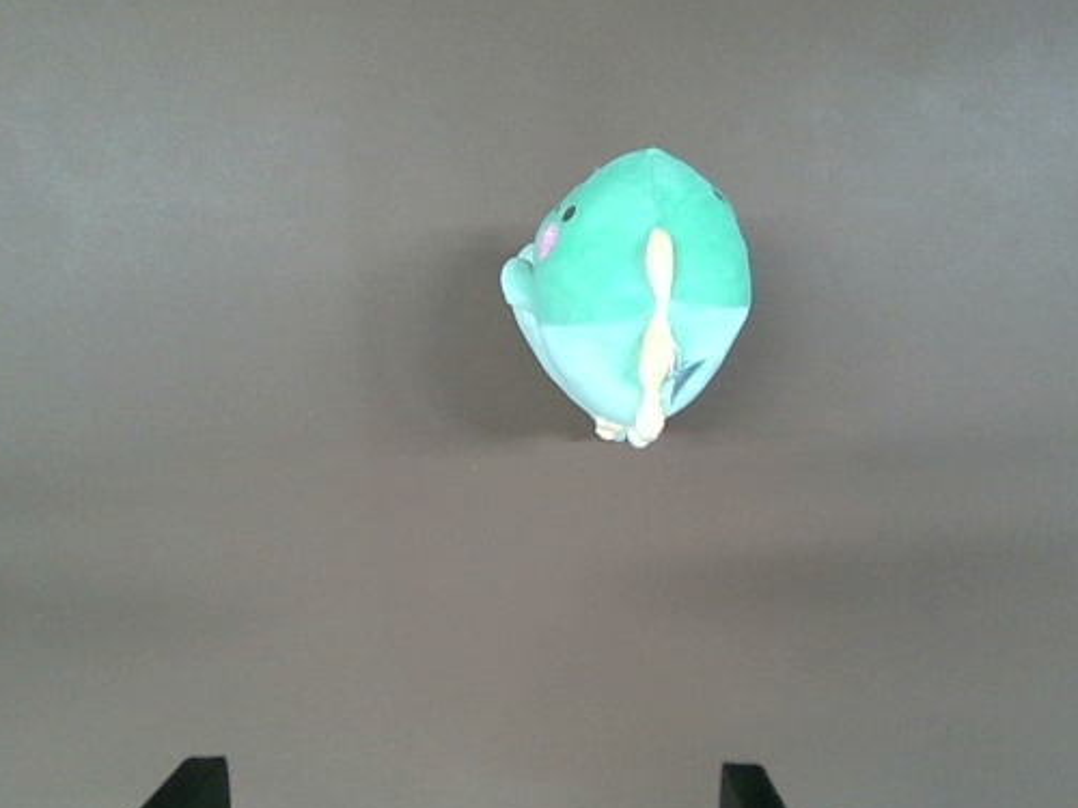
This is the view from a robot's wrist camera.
1. Tell me how wide the plush toy is.
[1] 34.7 cm
[2] 11.5 cm
[3] 20.0 cm
[2] 11.5 cm
